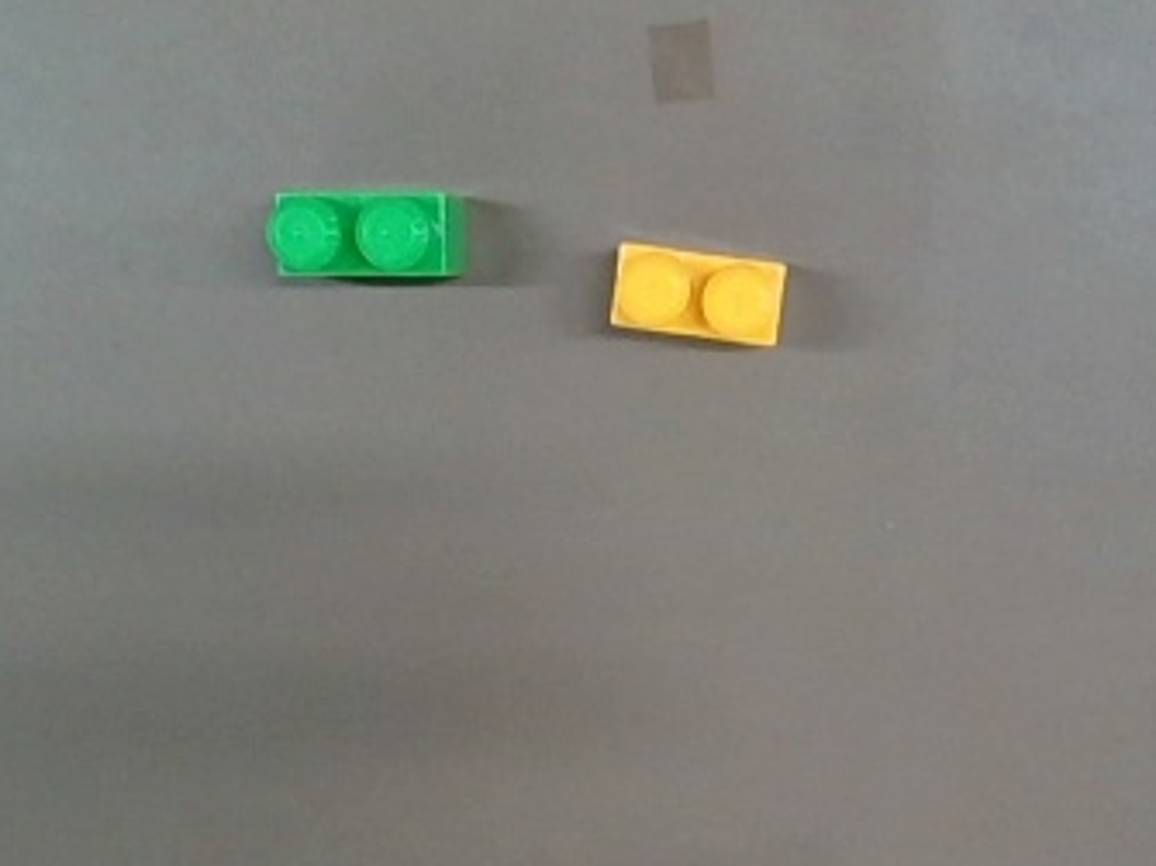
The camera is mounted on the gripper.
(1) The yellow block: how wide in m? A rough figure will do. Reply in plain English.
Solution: A grasp on the yellow block requires a jaw opening of about 0.03 meters.
